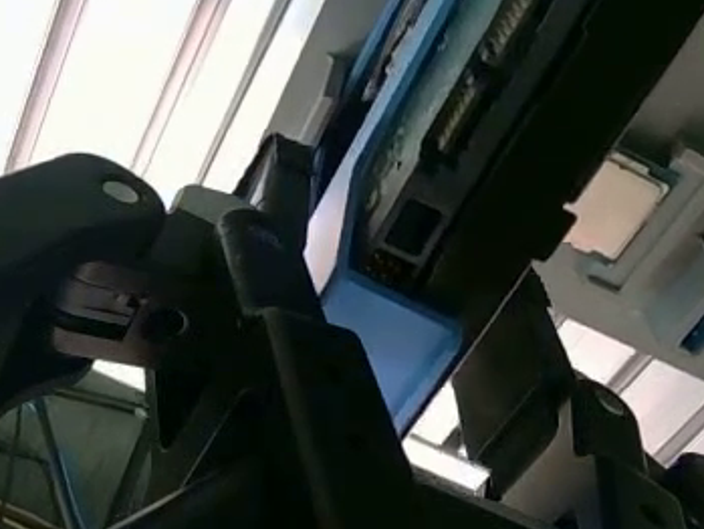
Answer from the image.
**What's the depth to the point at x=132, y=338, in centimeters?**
approx. 10.2 centimeters

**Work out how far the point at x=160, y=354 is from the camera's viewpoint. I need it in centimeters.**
approx. 10.4 centimeters

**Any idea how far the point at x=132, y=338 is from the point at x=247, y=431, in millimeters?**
approx. 23 millimeters

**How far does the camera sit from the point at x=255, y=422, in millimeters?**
approx. 88 millimeters

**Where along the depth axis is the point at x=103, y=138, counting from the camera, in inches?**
approx. 10.9 inches

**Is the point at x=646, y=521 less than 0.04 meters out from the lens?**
no

